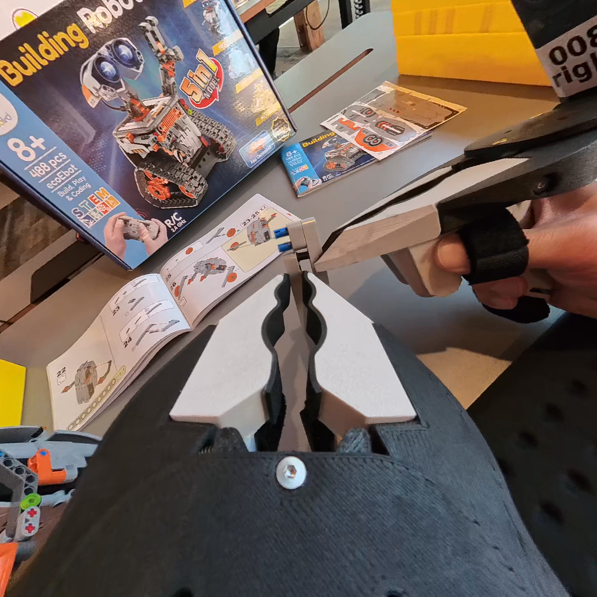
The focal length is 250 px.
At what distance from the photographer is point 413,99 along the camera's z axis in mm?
370

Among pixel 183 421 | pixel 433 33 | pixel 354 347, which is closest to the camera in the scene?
pixel 183 421

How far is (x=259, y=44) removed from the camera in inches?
61.45

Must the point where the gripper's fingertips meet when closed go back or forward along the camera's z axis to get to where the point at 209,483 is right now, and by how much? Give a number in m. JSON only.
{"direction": "back", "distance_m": 0.104}

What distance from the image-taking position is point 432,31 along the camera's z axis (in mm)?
338

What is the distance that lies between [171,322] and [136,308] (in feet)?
0.192

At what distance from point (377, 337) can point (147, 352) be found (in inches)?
10.17

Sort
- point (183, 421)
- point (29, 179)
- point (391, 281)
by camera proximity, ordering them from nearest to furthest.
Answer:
point (183, 421) < point (391, 281) < point (29, 179)

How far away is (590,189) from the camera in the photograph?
121 millimetres

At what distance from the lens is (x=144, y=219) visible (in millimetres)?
329

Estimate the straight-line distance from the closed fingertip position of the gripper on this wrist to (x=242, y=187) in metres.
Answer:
0.309

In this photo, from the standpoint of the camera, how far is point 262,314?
0.101m

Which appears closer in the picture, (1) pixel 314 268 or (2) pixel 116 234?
(1) pixel 314 268

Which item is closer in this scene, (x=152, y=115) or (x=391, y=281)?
(x=391, y=281)

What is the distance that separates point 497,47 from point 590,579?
480 mm

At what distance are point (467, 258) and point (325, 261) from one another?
6.9 centimetres

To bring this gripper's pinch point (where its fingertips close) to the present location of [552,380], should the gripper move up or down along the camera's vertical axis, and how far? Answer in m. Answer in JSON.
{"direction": "down", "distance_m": 0.063}

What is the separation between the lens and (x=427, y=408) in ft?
0.216

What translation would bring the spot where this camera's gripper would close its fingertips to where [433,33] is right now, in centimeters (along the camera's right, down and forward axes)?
(18.3, -34.4, 18.6)

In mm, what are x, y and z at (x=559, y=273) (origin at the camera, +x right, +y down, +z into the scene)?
(130, -13, 125)

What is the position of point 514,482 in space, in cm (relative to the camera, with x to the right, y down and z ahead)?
(11.5, 9.8, 13.3)

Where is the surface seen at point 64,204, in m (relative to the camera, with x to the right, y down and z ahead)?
(-0.272, -0.109, 0.291)

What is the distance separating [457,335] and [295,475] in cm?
19.1

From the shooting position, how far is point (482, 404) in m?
0.160

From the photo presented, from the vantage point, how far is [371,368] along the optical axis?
77 millimetres

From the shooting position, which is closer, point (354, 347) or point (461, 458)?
point (461, 458)

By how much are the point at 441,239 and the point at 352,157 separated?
27.6cm
